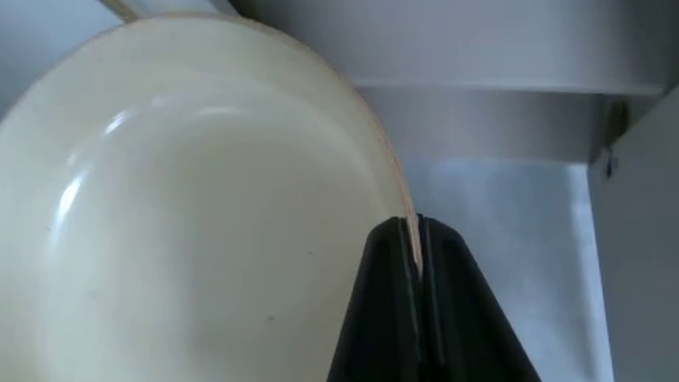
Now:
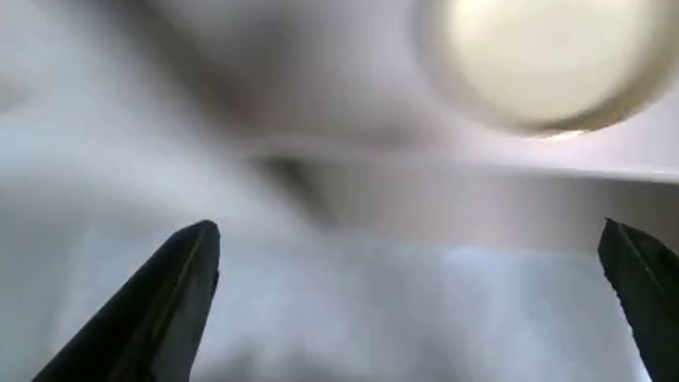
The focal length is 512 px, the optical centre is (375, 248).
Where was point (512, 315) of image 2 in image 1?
[486, 213]
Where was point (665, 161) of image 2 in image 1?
[543, 75]
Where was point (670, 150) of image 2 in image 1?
[546, 67]
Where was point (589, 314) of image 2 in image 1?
[548, 209]
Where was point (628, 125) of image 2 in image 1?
[518, 51]
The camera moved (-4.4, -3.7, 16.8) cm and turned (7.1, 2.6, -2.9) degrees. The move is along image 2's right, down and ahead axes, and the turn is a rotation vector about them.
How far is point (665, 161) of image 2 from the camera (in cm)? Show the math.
In image 1: (543, 75)
Lens distortion: small
Corrected for the turn = (543, 75) rotated by (-7.1, -2.6, 2.9) degrees = (519, 153)
Parallax in x = 519 - 665 = -146 px
Pixels from centre = 519 - 375 = 144 px
Depth = (focal length × move right - pixels from centre × move ahead) / parallax = (512 × (-4.4) - 144 × 16.8) / (-146) = (-2252.8 - 2419.2) / (-146) = -4672 / (-146) = 32.0 cm
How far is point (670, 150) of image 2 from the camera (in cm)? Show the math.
In image 1: (546, 67)
Lens distortion: small
Corrected for the turn = (546, 67) rotated by (-7.1, -2.6, 2.9) degrees = (522, 145)
Parallax in x = 522 - 670 = -148 px
Pixels from centre = 522 - 375 = 147 px
Depth = (focal length × move right - pixels from centre × move ahead) / parallax = (512 × (-4.4) - 147 × 16.8) / (-148) = (-2252.8 - 2469.6) / (-148) = -4722.4 / (-148) = 31.9 cm
